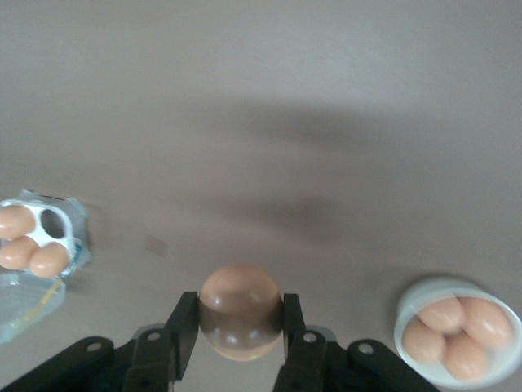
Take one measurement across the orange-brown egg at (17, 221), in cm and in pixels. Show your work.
True size ≈ 4.0 cm
Edge pixels: (17, 204), (17, 236)
Size in pixels = 236 - 204 = 32 px
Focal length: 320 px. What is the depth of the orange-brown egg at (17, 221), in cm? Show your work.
Depth = focal length × true size / size in pixels = 320 × 4.0 / 32 = 40.0 cm
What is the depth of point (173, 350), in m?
0.12
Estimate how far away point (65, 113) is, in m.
0.38
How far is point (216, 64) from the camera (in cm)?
33.0
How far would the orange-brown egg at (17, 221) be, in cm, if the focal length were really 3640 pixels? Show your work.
Depth = focal length × true size / size in pixels = 3640 × 4.0 / 32 = 455.0 cm
